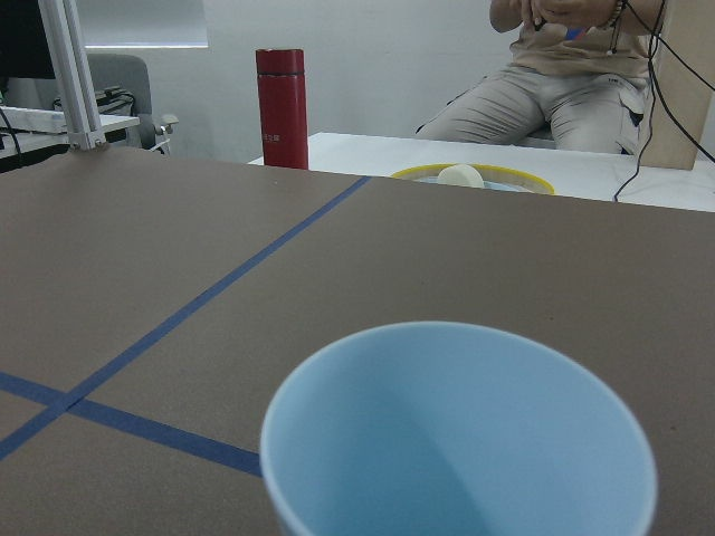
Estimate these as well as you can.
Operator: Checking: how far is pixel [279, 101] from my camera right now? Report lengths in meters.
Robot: 0.691m
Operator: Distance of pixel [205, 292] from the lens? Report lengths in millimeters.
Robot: 344mm
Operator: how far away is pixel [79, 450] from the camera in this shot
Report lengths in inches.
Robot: 8.6in
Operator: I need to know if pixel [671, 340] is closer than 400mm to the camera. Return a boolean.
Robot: True
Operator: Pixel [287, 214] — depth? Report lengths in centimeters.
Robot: 47.5cm
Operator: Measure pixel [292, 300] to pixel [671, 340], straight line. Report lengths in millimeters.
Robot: 220mm
